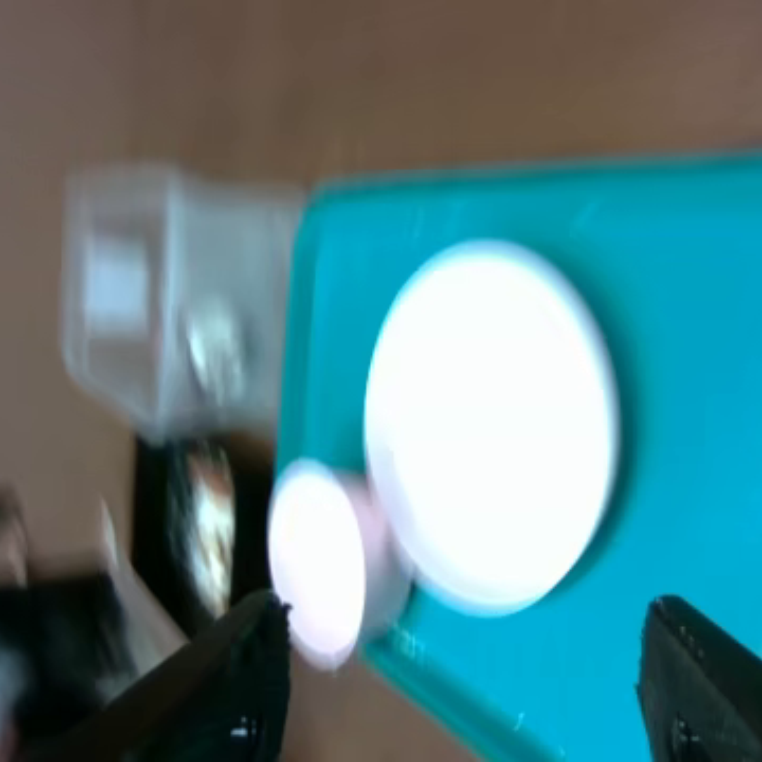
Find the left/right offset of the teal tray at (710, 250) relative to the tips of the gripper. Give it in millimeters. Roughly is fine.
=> right: 99 mm
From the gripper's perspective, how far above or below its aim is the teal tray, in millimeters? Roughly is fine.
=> up: 3 mm
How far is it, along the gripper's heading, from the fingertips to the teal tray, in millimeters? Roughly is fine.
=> about 203 mm
